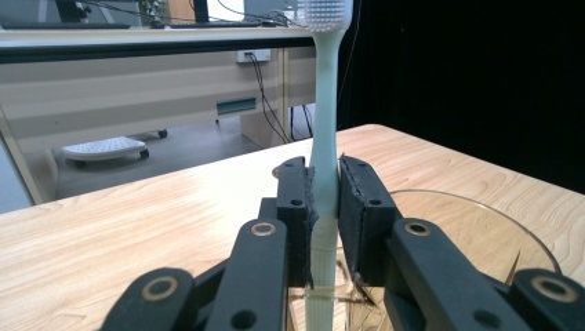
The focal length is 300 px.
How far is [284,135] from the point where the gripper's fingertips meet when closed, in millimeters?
1611

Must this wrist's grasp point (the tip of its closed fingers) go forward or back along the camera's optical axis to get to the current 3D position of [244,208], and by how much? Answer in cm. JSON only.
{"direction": "forward", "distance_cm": 20.7}

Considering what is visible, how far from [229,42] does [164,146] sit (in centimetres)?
111.9

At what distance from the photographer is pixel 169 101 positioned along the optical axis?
1312 mm

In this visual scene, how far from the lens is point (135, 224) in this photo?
0.295 metres

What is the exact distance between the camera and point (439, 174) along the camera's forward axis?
38.9 centimetres

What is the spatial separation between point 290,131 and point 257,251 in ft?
5.559

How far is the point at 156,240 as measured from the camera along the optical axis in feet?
0.893

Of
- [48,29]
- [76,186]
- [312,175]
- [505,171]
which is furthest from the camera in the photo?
[76,186]

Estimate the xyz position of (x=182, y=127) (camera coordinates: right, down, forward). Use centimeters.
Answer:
(-82.5, -28.5, 227.1)

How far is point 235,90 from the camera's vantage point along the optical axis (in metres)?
1.456

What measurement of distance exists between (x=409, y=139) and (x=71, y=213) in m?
0.479

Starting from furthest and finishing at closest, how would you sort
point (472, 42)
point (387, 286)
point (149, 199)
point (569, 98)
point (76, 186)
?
point (76, 186), point (472, 42), point (569, 98), point (149, 199), point (387, 286)

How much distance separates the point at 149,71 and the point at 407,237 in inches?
53.76

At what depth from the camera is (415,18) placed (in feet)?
4.107

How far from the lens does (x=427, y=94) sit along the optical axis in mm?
1276

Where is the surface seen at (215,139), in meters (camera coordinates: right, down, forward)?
(-0.515, -0.171, 2.045)

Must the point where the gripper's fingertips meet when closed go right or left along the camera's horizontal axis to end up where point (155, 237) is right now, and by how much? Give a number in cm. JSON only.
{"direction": "left", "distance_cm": 13.7}

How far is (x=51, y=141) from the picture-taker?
1137 millimetres

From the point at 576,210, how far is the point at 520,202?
0.160 ft

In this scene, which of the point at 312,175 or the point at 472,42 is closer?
the point at 312,175

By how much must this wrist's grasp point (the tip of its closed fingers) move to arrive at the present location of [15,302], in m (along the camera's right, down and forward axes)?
(-0.207, 0.092, 0.100)

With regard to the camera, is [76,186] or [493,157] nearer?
[493,157]

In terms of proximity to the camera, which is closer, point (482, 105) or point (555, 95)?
point (555, 95)

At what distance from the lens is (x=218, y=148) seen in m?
1.920

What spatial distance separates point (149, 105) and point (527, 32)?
1.397 m

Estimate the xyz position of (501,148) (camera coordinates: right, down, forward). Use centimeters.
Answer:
(74.8, -5.9, 105.3)
